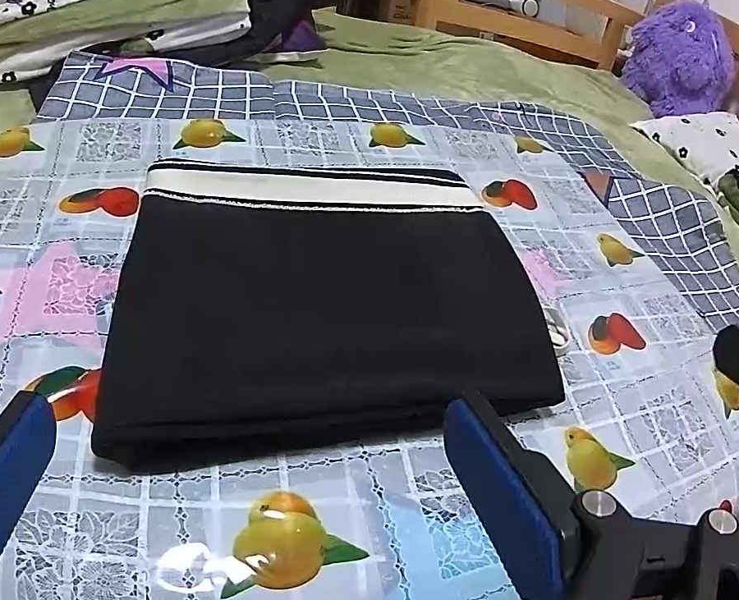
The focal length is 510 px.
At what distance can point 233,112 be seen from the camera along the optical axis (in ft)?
2.112

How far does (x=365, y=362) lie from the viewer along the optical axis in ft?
1.102

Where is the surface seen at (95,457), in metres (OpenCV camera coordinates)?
(-0.163, 0.102, 0.269)

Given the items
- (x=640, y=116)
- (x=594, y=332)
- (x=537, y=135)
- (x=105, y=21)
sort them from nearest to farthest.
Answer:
(x=594, y=332), (x=105, y=21), (x=537, y=135), (x=640, y=116)

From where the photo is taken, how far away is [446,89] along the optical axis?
0.894 m

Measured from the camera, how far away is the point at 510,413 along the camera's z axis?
1.230 feet

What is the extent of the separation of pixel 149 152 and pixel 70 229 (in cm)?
15.9

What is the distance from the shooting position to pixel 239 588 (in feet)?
0.794

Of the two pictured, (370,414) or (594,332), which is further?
(594,332)

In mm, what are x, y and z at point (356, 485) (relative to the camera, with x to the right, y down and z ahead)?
(-4, 118, 310)

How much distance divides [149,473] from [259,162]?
0.385 meters

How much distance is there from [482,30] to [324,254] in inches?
45.38

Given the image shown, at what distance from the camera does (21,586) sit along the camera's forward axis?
0.197 m

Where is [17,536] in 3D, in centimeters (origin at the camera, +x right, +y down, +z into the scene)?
(-18.9, 14.4, 21.4)

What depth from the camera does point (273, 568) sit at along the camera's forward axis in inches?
10.06

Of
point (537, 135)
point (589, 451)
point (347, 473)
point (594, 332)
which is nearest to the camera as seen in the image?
point (347, 473)

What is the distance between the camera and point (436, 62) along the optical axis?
1.003 metres

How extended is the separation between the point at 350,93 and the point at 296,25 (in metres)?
0.196

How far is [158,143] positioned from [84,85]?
0.676 feet

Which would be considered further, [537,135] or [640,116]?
[640,116]

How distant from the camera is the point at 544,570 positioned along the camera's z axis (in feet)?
0.245

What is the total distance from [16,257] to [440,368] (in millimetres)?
369

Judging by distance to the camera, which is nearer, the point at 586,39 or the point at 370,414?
the point at 370,414
